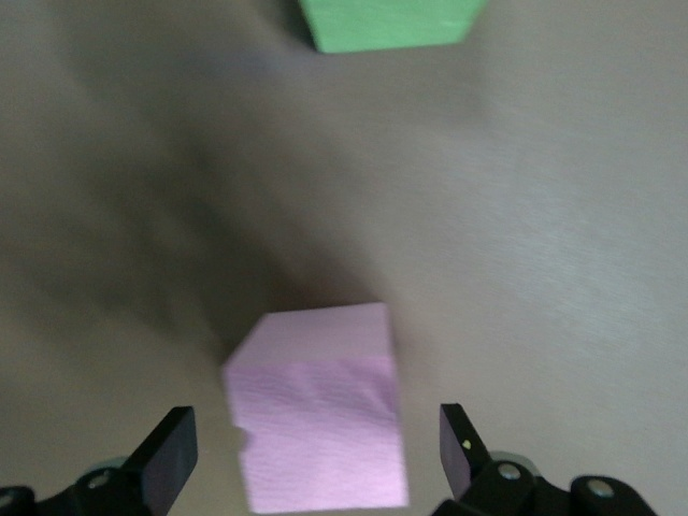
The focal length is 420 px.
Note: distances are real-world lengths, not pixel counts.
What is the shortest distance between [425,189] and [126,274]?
15.1 cm

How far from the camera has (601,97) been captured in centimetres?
17.6

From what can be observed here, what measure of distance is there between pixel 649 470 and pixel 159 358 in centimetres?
25.1

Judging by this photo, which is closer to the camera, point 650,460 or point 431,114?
point 431,114

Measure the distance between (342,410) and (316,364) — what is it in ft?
0.06

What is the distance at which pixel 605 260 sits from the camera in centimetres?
18.7

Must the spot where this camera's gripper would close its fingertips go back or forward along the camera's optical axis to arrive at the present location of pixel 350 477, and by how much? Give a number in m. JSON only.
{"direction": "back", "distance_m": 0.020}

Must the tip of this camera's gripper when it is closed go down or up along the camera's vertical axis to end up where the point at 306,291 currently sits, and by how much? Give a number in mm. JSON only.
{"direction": "up", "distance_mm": 44}

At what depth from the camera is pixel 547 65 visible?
0.17 m

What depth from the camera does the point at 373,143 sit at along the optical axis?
18.6 centimetres

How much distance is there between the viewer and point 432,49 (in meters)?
0.18

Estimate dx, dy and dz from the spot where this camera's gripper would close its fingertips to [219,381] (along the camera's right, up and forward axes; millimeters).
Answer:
(-54, -2, 48)

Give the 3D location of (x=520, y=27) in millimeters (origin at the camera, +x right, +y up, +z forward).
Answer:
(73, 98, 174)

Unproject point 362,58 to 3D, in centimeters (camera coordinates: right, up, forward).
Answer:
(0.7, 8.8, 18.1)

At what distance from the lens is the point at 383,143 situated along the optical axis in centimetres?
18.6

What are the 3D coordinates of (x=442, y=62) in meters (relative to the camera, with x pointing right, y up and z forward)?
(0.041, 0.085, 0.179)

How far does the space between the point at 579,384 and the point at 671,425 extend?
1.91 inches

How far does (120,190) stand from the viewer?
0.649ft

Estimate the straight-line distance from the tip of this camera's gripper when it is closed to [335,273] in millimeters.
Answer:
63

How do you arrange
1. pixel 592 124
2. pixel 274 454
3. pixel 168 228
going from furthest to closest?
pixel 168 228
pixel 592 124
pixel 274 454

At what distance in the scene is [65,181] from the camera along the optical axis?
199 millimetres

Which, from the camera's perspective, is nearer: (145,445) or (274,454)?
(145,445)

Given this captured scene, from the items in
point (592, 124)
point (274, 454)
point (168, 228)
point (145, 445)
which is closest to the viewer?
point (145, 445)

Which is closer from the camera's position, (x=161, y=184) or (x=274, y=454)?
(x=274, y=454)

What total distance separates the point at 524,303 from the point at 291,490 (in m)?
0.13

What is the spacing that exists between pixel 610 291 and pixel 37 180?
0.910ft

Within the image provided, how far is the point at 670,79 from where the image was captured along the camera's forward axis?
17.3 centimetres
